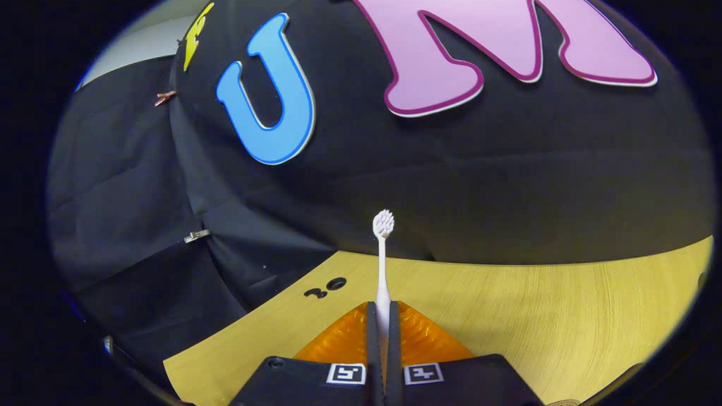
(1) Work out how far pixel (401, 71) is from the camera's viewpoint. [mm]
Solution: 230 millimetres
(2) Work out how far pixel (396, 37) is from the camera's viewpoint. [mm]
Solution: 201 millimetres
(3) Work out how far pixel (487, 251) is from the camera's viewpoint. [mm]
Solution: 341 millimetres
